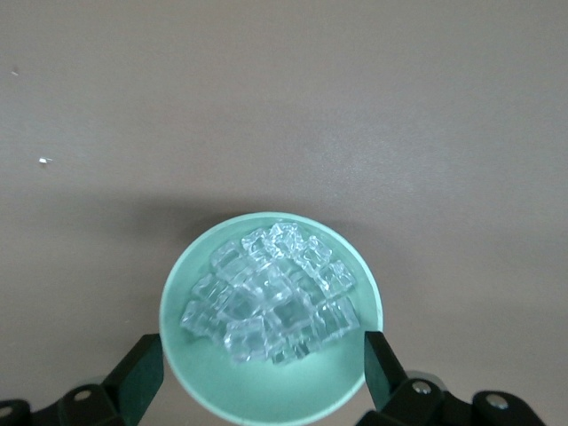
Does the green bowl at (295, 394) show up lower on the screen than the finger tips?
Yes
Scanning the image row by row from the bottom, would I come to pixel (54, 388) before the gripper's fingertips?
Yes
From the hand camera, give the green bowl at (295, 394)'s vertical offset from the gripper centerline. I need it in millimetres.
66 mm down
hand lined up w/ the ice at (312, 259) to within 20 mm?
No
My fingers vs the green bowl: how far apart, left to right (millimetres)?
17 mm right
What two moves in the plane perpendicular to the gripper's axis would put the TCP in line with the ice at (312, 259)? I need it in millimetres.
29 mm right, 23 mm up
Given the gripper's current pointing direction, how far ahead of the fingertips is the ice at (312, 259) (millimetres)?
63 mm
